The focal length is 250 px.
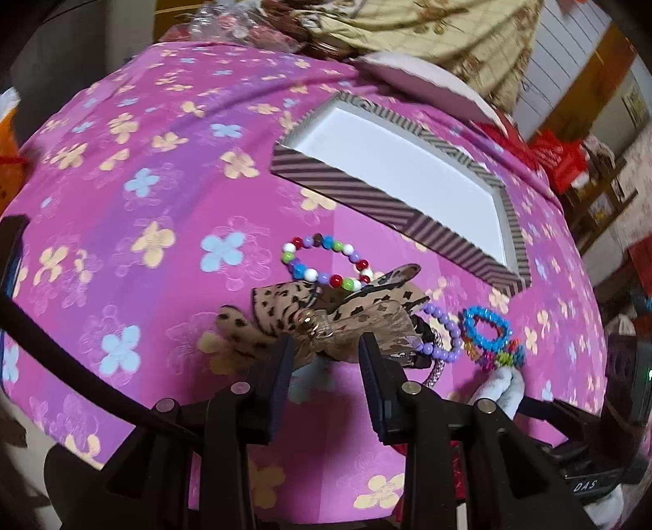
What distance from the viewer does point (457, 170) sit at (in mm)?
374

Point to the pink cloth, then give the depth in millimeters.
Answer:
(142, 184), 196 millimeters

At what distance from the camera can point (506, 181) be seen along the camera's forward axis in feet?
1.583

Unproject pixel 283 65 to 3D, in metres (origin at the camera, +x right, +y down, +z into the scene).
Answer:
(-0.098, -0.461, 0.448)

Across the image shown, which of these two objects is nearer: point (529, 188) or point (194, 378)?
point (194, 378)

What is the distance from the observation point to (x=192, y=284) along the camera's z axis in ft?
0.553

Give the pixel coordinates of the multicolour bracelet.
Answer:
(328, 262)

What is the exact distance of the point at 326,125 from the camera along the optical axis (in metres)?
0.326

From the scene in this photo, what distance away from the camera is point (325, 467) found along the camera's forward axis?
12.9 cm

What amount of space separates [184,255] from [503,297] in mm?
348

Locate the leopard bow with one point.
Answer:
[328,312]

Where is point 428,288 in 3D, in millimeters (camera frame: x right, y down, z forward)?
(99, 22, 230)

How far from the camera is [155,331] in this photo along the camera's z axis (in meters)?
0.143

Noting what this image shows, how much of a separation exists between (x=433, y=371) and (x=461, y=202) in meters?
0.258

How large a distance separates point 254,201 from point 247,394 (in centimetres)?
18.8

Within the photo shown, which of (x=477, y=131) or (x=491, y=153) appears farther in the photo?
(x=477, y=131)

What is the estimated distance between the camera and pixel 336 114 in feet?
1.157

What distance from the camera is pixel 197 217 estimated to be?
19.7 centimetres

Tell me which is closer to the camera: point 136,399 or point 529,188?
point 136,399

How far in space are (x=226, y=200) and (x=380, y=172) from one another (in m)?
0.189
